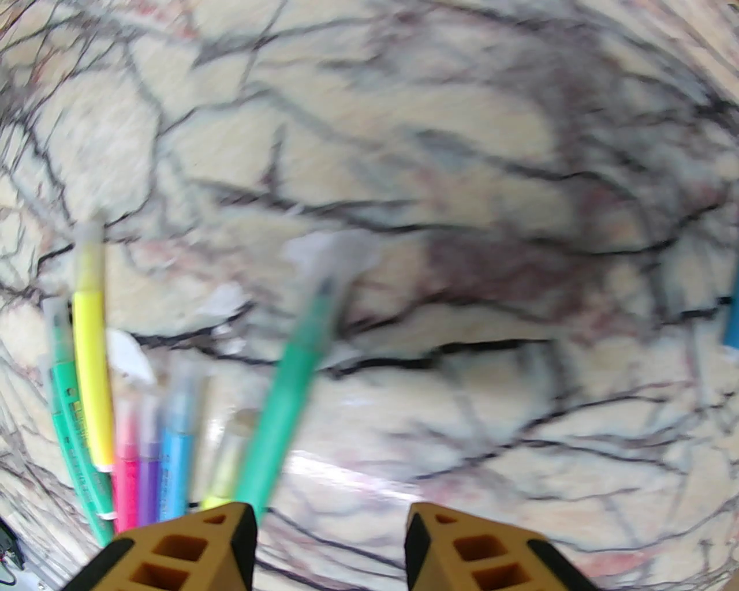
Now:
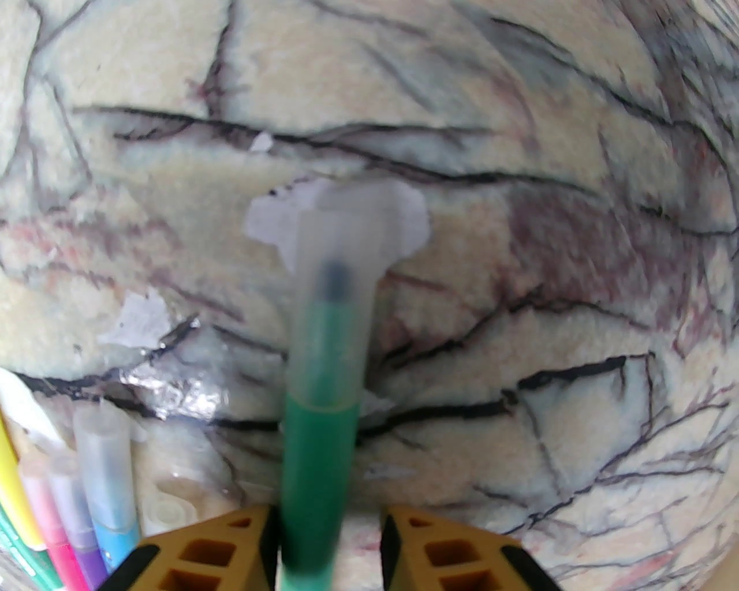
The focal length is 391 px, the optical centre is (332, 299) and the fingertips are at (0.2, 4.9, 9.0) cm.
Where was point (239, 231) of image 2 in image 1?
[281, 255]
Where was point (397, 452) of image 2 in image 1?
[363, 387]
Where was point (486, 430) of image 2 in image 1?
[419, 378]
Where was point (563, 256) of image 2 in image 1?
[465, 270]
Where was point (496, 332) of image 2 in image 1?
[421, 314]
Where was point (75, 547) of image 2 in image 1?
[143, 457]
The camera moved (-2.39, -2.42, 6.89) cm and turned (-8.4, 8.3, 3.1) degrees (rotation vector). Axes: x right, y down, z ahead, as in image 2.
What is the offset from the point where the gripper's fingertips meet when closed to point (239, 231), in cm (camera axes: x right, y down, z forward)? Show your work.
In image 1: (281, 255)
Lens distortion: small
Without the rotation = (281, 255) rotated by (8.4, -8.3, -3.1) degrees = (215, 198)
Shift in y = 198 - 231 = -33 px
Pixels from centre = 198 - 299 = -101 px
Depth = (focal length * move down - pixels from centre * move ahead) / shift = (391 * (-2.42) - (-101) * 6.89) / (-33) = (-946.22 - (-695.89)) / (-33) = -250.33 / (-33) = 7.6 cm
Right of the camera = (x - centre x) * depth / focal length = (239 - 332) * 7.6 / 391 = -1.8 cm
Down from the camera = (y - centre y) * depth / focal length = (231 - 299) * 7.6 / 391 = -1.3 cm
From the fingertips = (right, down, depth) - fingertips = (-1.8, -1.3, 7.6) - (0.2, 4.9, 9.0) = (-2.0, -6.2, -1.4) cm
Between the fingers? no
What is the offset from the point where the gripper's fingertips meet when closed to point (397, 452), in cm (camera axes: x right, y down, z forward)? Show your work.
In image 1: (363, 387)
Lens distortion: small
Without the rotation = (363, 387) rotated by (8.4, -8.3, -3.1) degrees = (309, 328)
Shift in y = 328 - 452 = -124 px
Pixels from centre = 328 - 299 = 29 px
Depth = (focal length * move down - pixels from centre * move ahead) / shift = (391 * (-2.42) - 29 * 6.89) / (-124) = (-946.22 - 199.81) / (-124) = -1146.03 / (-124) = 9.2 cm
Right of the camera ≈ 1.7 cm
Down from the camera ≈ 3.9 cm
From the fingertips = (right, down, depth) - fingertips = (1.7, 3.9, 9.2) - (0.2, 4.9, 9.0) = (1.5, -1.0, 0.2) cm
Between the fingers? maybe
